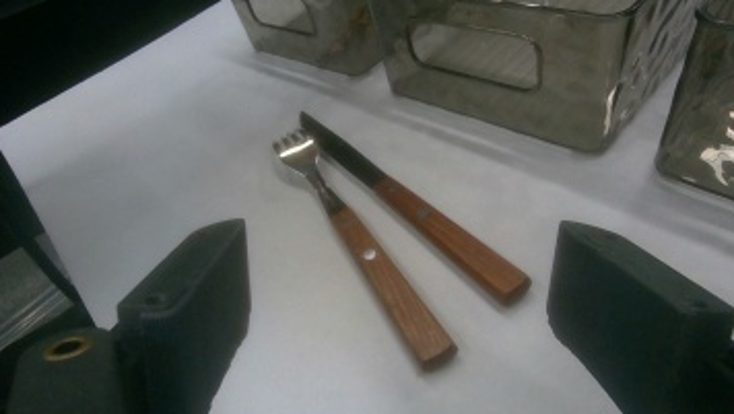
**Between the spot at pixel (x=648, y=270) and the fork at pixel (x=361, y=246), which is nearer the lens?**
The spot at pixel (x=648, y=270)

**I want to know how far the spot at pixel (x=256, y=174) is from the camera.**
Around 296 mm

**As seen in the photo, which lies farther from the camera: the spot at pixel (x=231, y=69) or the spot at pixel (x=582, y=58)?**
The spot at pixel (x=231, y=69)

**Where along the depth axis is the knife at pixel (x=415, y=211), counting from the camera?**
Around 228 mm

